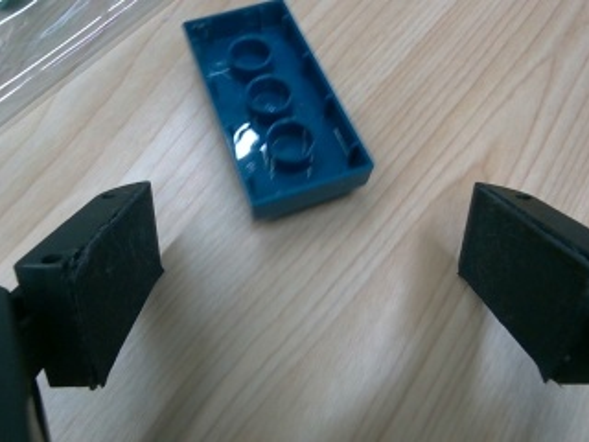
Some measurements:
How far off is the point at column 264, row 297 from whoever took this picture? In millimetres, please.
98 millimeters
depth from camera for the blue brick located at column 278, row 109
In millimetres, please.
103 millimeters
What's the length of the vector from the blue brick located at column 278, row 109 to the point at column 510, row 290? In millimetres, please.
68 millimeters
does the point at column 330, row 291 sit further than 80 millimeters away from the lens
Answer yes or no.
Yes
How far does the point at column 48, row 343 sit from the point at column 330, row 291? In millimetres, please.
61 millimeters
What is the distance between the camera and the point at column 575, row 210? In millimetres, please.
111 millimeters
How far back from the lens is the point at column 48, row 343? In millimetres, please.
61 millimeters
Tell me the distance from the camera to the point at column 92, row 150. In millimetres, please.
113 millimeters
